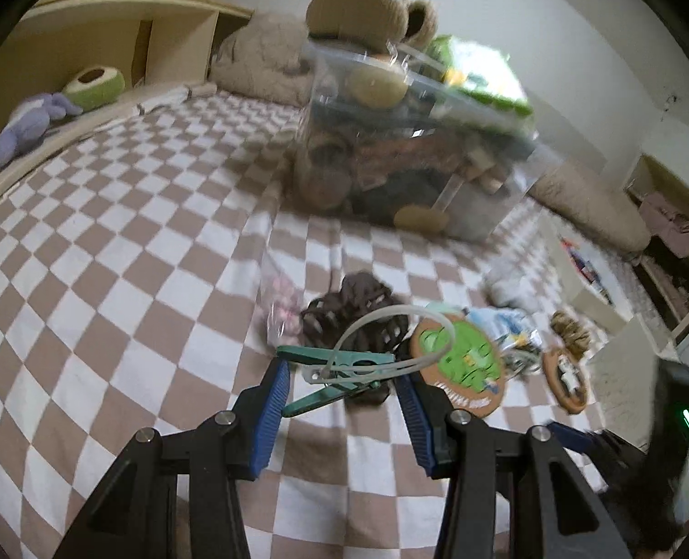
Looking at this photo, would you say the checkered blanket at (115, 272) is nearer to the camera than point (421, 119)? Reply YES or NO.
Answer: YES
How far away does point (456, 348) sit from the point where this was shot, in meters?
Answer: Point (456, 348) sits about 0.206 m away.
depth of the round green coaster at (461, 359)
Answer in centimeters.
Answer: I'd estimate 19.9 cm.
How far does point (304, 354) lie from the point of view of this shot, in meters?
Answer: It's about 0.119 m away.
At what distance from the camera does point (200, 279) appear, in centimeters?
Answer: 20.7 cm.
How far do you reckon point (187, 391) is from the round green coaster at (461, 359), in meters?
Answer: Close to 0.196 m.
